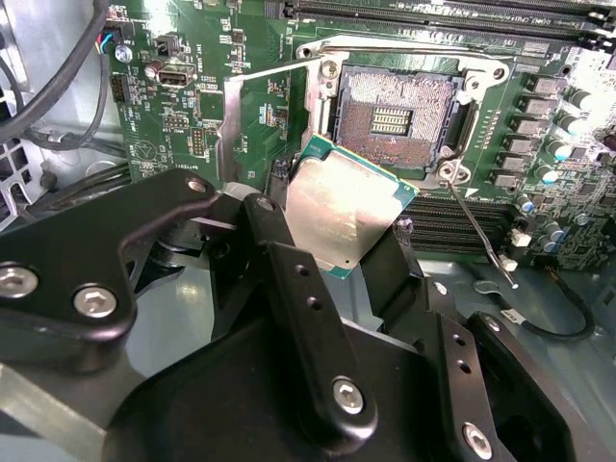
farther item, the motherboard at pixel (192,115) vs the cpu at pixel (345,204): the motherboard
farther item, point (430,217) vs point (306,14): point (430,217)
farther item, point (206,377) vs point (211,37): point (211,37)
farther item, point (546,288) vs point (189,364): point (546,288)
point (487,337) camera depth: 0.106 metres
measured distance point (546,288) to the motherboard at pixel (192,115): 0.239 metres
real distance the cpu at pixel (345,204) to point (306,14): 0.091 metres
